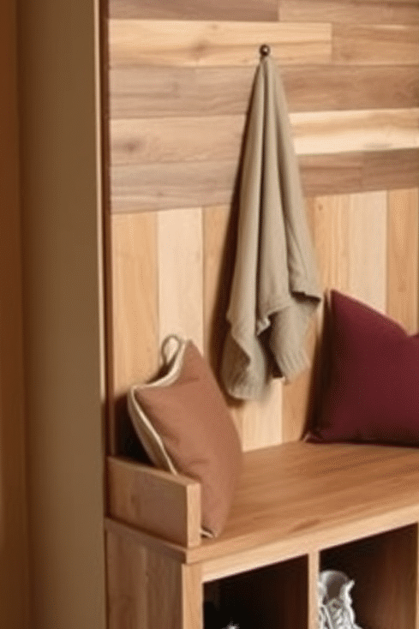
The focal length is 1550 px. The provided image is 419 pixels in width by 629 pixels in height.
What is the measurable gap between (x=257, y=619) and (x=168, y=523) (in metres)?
0.45

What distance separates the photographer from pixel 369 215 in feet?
12.9

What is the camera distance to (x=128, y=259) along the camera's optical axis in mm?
3325

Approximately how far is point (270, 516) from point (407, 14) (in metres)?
1.43

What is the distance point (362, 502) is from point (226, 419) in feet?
1.14

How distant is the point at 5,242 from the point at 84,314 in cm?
29

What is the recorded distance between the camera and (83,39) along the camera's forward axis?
3264 mm

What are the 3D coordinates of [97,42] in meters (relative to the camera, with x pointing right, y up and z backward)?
(-0.23, 0.57, -3.24)

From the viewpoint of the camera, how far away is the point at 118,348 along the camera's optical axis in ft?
10.9

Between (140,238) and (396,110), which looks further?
(396,110)

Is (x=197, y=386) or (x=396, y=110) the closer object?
(x=197, y=386)

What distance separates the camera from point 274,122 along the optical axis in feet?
11.5

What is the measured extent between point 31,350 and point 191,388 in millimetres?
429

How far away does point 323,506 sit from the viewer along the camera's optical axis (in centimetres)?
331

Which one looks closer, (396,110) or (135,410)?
(135,410)

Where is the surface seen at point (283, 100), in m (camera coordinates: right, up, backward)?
(0.17, 0.49, -3.53)

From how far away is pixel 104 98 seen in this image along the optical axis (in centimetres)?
325

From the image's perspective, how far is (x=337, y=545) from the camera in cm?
343

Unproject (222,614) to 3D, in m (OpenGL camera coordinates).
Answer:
(0.03, -0.67, -3.50)

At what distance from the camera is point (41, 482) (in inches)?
140

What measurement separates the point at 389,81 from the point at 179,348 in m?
0.99
